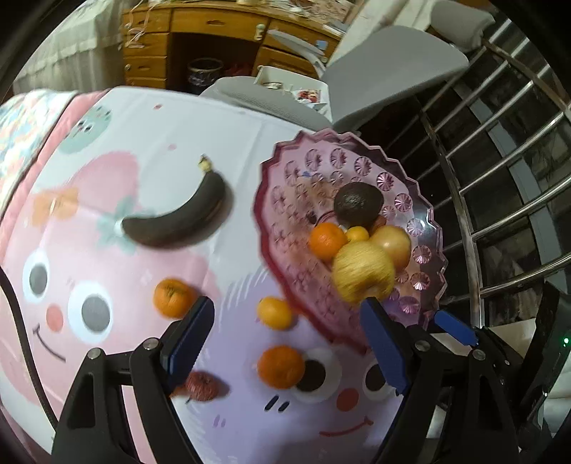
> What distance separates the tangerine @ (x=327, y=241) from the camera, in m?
about 0.236 metres
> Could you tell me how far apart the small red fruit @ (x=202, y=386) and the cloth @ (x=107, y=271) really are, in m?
about 0.154 metres
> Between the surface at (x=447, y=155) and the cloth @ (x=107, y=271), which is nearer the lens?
the cloth @ (x=107, y=271)
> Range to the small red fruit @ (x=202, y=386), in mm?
about 155 millimetres
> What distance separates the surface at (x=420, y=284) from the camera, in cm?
about 25.0 centimetres
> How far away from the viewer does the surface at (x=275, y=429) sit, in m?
about 0.175 metres
